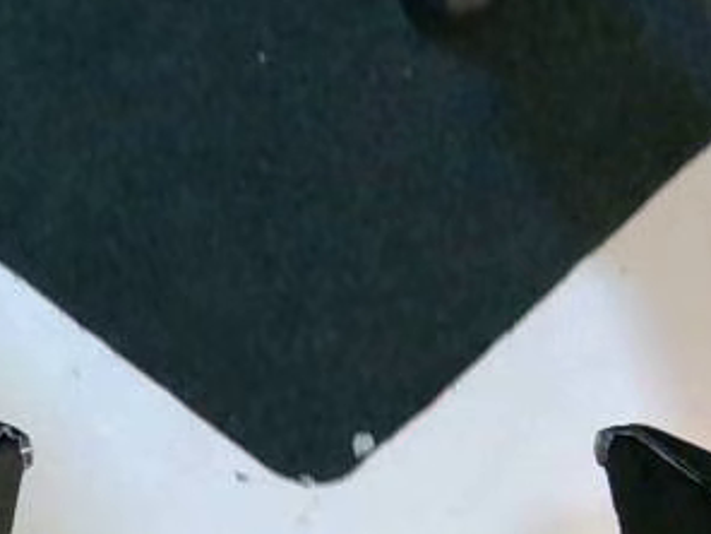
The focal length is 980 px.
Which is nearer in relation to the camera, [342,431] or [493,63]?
[493,63]

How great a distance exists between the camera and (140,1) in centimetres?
57.8

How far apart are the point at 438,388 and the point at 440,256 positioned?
0.347 ft

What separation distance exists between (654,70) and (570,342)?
0.196 meters

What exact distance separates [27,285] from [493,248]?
31.8cm

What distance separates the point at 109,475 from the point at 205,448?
78mm

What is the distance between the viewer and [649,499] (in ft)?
0.343

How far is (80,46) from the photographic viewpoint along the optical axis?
0.584 metres

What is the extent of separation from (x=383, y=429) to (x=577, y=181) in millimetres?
225

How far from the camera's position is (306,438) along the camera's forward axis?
0.713 meters

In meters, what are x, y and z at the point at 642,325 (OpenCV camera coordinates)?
(0.203, 0.042, 0.704)

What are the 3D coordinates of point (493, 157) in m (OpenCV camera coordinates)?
(0.088, -0.070, 0.636)

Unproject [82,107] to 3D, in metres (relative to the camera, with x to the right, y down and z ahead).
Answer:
(-0.171, -0.101, 0.597)

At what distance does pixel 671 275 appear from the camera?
0.688 m

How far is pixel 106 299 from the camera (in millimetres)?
650

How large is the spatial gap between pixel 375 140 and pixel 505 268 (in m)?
0.129

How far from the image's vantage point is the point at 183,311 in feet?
2.163

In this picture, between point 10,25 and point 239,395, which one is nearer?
point 10,25

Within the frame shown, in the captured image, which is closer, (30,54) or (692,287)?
(30,54)

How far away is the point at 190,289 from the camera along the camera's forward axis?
25.73 inches

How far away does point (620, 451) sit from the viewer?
113 mm
